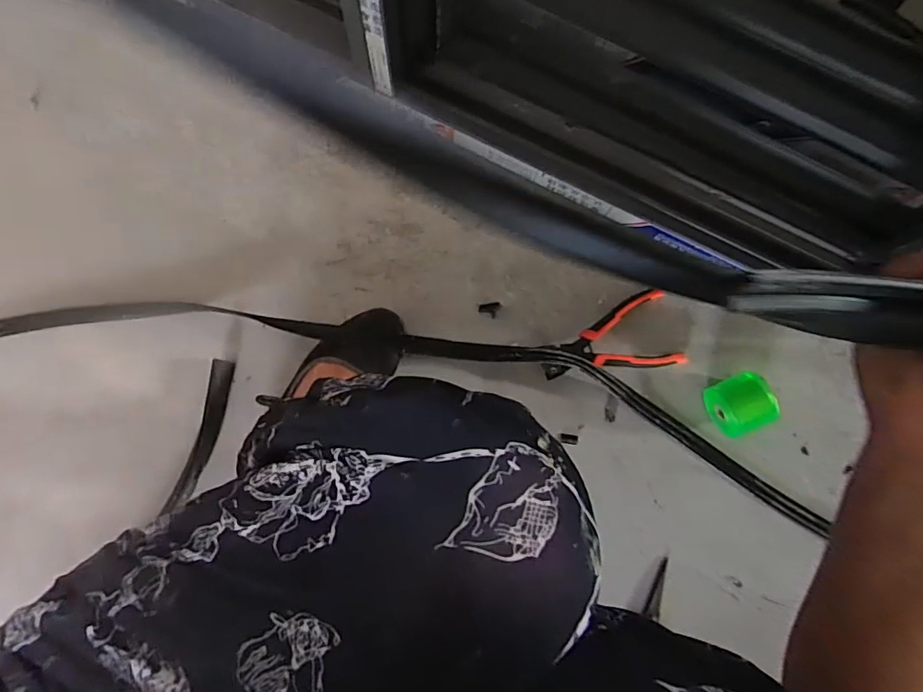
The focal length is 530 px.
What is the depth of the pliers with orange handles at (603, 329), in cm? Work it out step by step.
Edges: (544, 373), (685, 355)
Physical span ≈ 16.7 cm
Apparent span = √((685 − 544)² + (373 − 355)²) = 142 px
Depth = focal length × physical span / apparent span = 530 × 16.7 / 142 = 62.3 cm
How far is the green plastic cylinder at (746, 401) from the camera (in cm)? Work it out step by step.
Edges: (709, 417), (774, 393)
Physical span ≈ 7.9 cm
Apparent span = √((774 − 709)² + (417 − 393)²) = 69 px
Depth = focal length × physical span / apparent span = 530 × 7.9 / 69 = 60.7 cm
